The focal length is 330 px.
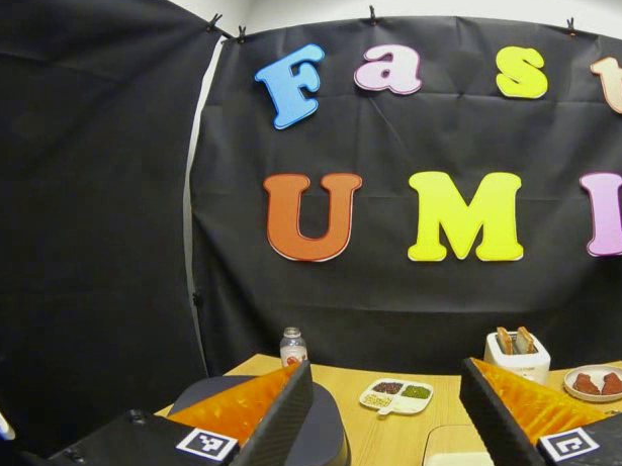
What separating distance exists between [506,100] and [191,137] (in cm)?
106.3

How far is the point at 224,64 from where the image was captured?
3.553ft

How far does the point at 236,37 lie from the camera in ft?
3.573

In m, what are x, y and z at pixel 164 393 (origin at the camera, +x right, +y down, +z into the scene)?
(-0.572, 0.630, 0.941)

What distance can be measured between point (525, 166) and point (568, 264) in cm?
34.8

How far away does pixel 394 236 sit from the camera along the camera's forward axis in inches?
34.60

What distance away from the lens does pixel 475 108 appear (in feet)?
2.591

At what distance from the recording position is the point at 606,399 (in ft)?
1.194

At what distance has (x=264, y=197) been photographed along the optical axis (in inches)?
40.52

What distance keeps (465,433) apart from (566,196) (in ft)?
2.471

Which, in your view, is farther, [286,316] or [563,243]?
[286,316]

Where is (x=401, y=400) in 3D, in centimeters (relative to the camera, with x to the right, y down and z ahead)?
(17.2, 42.6, 60.8)

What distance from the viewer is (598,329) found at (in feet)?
1.987

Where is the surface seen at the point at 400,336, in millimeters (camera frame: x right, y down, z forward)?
(241, 339, 858)

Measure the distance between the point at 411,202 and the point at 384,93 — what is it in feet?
1.320

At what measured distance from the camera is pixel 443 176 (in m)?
0.836

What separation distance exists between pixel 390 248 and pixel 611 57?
42.34 inches

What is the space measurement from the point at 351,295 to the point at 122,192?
784 millimetres

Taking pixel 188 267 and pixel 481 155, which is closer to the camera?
pixel 481 155

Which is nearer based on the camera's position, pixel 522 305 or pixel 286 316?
pixel 522 305

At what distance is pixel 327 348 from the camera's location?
930 millimetres
